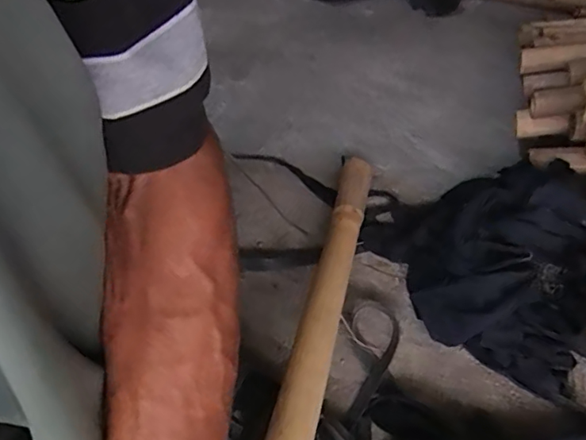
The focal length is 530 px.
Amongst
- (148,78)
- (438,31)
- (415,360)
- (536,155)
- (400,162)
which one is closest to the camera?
(148,78)

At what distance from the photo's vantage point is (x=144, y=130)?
29.6 centimetres

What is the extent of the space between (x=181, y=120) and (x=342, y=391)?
11.78 inches

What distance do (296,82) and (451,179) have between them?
1.013 ft

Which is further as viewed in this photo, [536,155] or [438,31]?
[438,31]

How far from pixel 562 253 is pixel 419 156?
0.24 m

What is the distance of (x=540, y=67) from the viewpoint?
24.13 inches

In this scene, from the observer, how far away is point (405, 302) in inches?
20.99

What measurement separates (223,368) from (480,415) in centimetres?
26.7

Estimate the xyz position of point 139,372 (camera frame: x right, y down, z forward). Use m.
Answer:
(-0.073, 0.075, 0.270)

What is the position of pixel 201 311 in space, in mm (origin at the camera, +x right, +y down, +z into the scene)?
(-45, 47, 279)

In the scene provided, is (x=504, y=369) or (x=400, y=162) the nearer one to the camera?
(x=504, y=369)

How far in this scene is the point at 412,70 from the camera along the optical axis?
85.3 cm

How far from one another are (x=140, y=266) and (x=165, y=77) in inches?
3.75

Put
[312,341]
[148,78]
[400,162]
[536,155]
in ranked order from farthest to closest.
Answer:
[400,162] > [536,155] > [312,341] > [148,78]

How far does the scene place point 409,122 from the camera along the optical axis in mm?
737

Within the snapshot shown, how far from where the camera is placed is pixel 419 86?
2.630 feet

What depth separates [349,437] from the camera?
43.1cm

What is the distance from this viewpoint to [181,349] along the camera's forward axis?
0.27m

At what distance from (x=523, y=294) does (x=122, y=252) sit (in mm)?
358

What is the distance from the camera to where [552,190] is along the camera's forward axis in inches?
19.14

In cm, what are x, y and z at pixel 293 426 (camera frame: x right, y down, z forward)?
(0.1, 14.8, 38.1)

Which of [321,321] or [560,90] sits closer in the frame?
[321,321]
